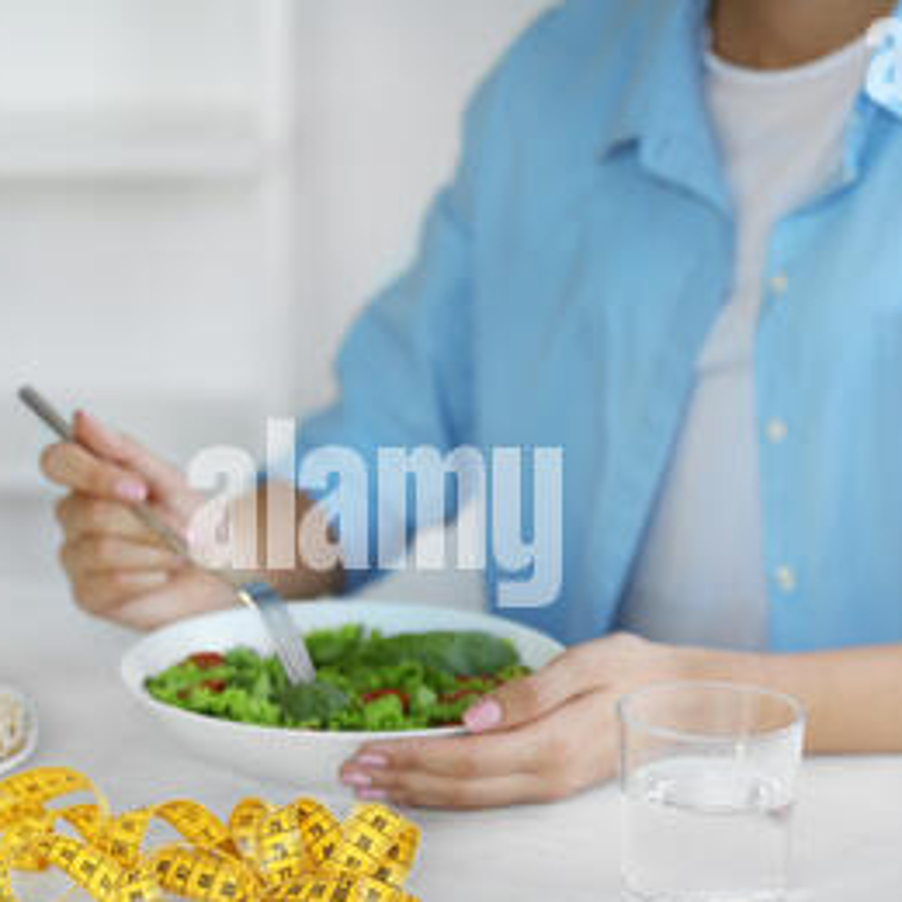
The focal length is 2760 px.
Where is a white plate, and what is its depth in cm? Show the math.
Position in the image: (296, 744)
Opposite edges: (147, 709), (563, 647)
Apparent size = √((563 − 147)² + (709 − 647)²) = 421 px
Actual size ≈ 17.5 cm
Distance from the camera = focal length × actual size / apparent size = 2760 × 17.5 / 421 = 114.7 cm
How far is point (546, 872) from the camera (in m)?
1.08
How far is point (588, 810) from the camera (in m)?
1.14
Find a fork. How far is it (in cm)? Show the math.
Position in the image: (227, 577)
Opposite edges: (19, 390), (313, 667)
Apparent size = √((313 − 19)² + (667 − 390)²) = 404 px
Actual size ≈ 18.4 cm
Distance from the camera = focal length × actual size / apparent size = 2760 × 18.4 / 404 = 125.7 cm
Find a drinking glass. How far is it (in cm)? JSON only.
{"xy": [705, 810], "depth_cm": 102.2}
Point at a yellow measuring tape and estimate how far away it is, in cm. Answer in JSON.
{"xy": [199, 862], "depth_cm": 103.6}
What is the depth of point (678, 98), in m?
1.49
